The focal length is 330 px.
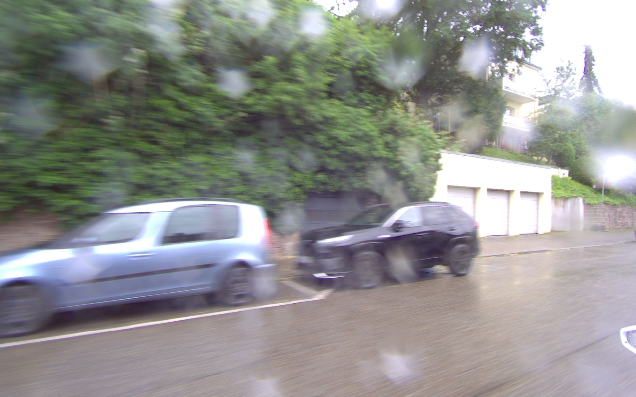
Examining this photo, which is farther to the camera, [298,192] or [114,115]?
[298,192]

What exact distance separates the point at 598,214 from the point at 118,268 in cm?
2780

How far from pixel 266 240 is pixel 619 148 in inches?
1402

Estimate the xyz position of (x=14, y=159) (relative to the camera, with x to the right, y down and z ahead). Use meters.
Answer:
(-6.31, -0.81, 6.74)

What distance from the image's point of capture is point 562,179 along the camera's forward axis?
942 inches

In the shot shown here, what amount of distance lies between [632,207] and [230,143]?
30.4 metres

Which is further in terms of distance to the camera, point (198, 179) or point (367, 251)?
point (198, 179)

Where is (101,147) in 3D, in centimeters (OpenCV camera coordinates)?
(-512, -119, 762)

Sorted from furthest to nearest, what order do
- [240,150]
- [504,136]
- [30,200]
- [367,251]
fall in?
[504,136], [240,150], [30,200], [367,251]

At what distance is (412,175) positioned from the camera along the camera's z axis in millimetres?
11588

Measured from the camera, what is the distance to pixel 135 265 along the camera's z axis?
4379mm

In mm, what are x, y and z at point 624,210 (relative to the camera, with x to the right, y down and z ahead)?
(22359, 650, 24008)

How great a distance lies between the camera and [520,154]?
30044 mm

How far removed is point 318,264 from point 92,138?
592 cm

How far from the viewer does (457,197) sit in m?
15.2

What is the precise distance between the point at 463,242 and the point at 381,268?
2.65 m

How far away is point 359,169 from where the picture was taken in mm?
10947

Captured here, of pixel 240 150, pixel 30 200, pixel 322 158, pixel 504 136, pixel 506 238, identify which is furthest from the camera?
pixel 504 136

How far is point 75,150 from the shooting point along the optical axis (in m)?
7.23

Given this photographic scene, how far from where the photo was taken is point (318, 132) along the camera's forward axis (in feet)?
33.0

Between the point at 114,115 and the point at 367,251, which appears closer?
the point at 367,251

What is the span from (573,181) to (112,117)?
98.4 ft

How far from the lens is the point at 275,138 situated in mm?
9604
